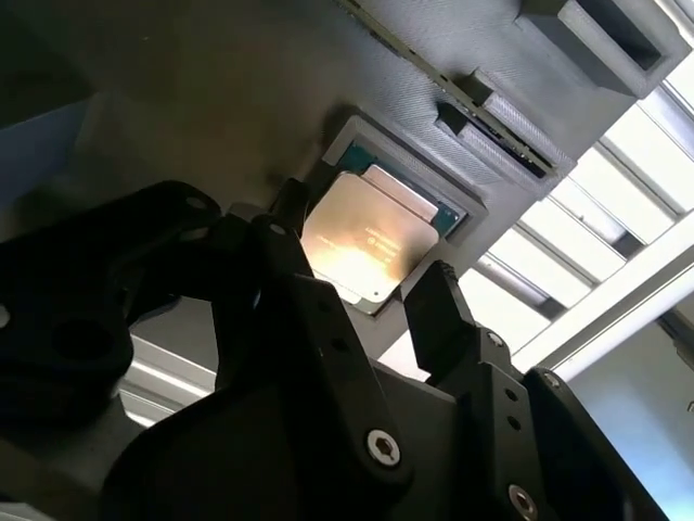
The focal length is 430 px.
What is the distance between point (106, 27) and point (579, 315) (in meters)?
0.21

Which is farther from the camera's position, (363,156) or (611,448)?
(363,156)

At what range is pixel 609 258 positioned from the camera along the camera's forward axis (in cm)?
17.9

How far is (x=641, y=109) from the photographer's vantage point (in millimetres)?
146

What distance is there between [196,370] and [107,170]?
105 millimetres

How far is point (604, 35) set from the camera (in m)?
0.11

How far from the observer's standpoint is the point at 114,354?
0.206ft

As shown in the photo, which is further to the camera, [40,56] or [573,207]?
[573,207]

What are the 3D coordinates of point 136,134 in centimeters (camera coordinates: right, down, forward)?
(-7.0, -4.2, 14.2)

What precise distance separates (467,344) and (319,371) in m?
0.06

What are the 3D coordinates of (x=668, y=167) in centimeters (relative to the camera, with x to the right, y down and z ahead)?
(12.0, -3.4, 15.8)

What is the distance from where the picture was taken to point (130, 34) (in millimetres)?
126

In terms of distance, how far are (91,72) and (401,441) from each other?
0.14m

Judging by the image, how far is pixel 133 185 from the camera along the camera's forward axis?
0.15 metres

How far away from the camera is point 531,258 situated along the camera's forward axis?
7.02 inches

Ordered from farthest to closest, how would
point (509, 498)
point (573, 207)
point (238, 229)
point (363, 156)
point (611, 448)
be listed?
point (573, 207) > point (363, 156) > point (238, 229) > point (611, 448) > point (509, 498)

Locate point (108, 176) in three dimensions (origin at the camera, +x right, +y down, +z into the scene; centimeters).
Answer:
(-8.3, -2.9, 14.9)

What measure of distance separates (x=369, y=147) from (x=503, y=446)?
0.304 feet

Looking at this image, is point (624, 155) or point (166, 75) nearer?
point (166, 75)

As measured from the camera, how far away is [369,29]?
12.6 cm

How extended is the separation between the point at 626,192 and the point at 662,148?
19 millimetres

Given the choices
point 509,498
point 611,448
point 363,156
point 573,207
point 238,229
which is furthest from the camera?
point 573,207

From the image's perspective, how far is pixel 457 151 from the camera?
0.15 meters
